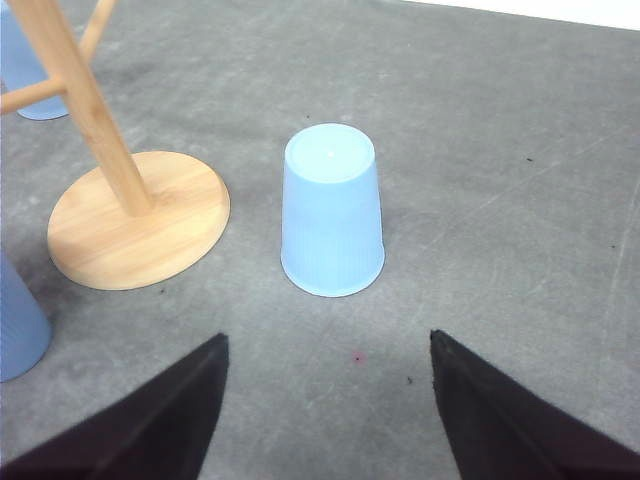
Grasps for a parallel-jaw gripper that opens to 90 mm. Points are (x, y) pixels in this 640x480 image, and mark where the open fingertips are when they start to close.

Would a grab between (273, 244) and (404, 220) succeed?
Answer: No

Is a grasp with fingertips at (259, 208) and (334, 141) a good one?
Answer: Yes

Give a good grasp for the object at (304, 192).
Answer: [[267, 197], [392, 193]]

